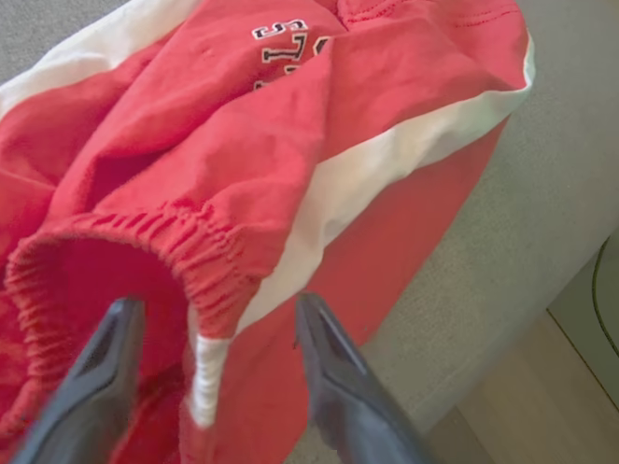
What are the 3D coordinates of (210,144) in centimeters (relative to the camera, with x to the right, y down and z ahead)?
(-2.8, -2.5, 12.7)

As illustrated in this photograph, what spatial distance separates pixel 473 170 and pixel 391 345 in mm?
107

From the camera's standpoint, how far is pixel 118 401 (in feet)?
0.243

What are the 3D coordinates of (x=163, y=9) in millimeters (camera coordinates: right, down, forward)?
(-61, -94, 190)

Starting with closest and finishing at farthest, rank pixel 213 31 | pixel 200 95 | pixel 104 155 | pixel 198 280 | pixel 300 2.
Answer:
pixel 198 280, pixel 104 155, pixel 200 95, pixel 213 31, pixel 300 2

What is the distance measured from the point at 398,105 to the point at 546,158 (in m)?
0.197

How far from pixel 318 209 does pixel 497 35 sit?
164 mm

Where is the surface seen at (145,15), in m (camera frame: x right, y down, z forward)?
(-0.068, -0.090, 0.186)

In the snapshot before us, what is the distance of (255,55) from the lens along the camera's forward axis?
0.172 meters

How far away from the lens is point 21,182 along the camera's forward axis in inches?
4.59

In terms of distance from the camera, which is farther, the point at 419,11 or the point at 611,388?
the point at 611,388

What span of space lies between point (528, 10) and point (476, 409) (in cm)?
55.4

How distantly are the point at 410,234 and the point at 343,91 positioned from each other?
7.9cm

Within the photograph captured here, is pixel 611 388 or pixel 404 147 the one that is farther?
pixel 611 388

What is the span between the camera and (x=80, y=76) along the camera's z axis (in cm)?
15.5

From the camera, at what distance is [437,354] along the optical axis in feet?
0.788

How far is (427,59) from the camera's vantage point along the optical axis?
212mm

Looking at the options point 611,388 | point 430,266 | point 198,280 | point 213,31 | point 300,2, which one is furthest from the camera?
point 611,388

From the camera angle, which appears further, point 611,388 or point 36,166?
point 611,388

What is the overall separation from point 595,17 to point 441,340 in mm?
418

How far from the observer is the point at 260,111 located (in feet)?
0.501

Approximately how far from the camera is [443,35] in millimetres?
227

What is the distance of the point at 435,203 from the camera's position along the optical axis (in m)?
0.242
